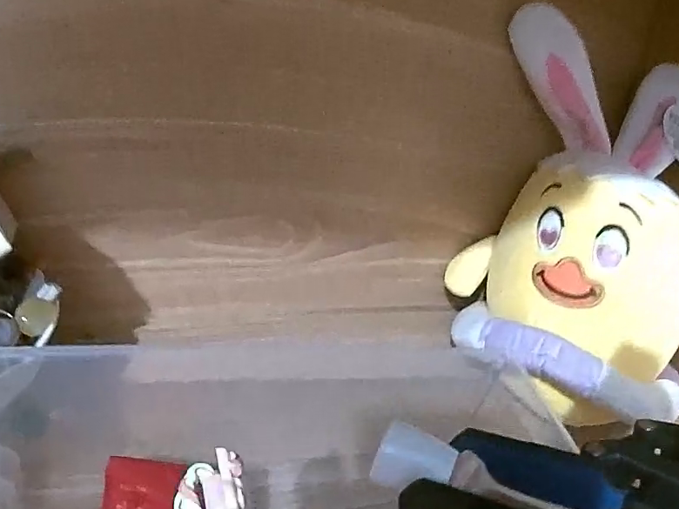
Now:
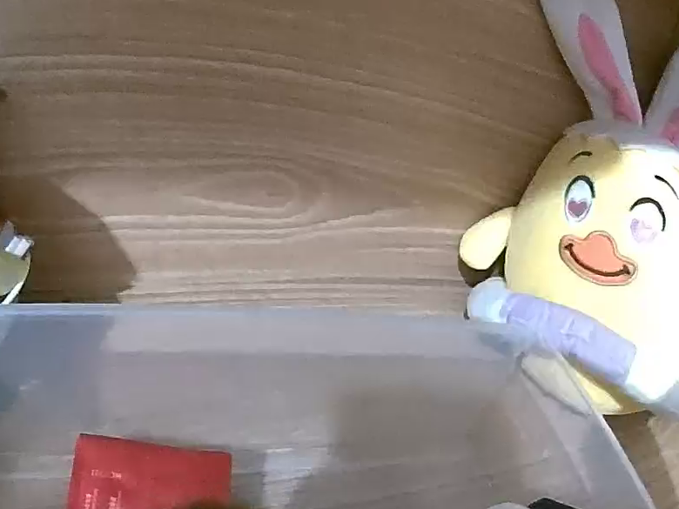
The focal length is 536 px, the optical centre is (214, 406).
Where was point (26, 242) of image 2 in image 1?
[55, 289]
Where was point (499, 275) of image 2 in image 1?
[482, 300]
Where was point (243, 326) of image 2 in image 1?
[244, 361]
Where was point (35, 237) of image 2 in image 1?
[62, 283]
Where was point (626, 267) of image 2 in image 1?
[593, 290]
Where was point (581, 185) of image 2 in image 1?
[552, 215]
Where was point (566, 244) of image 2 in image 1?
[538, 271]
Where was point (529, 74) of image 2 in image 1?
[504, 111]
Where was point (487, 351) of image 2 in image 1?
[468, 372]
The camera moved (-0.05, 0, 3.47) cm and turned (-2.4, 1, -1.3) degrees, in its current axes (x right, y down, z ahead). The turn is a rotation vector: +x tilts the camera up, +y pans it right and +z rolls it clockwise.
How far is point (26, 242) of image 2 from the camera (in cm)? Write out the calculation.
Same point in image 1: (55, 289)
Lens distortion: too large to triangulate
Depth ≈ 20.8 cm
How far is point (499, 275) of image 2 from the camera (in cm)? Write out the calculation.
Same point in image 1: (482, 300)
Lens distortion: too large to triangulate
Depth ≈ 32.4 cm
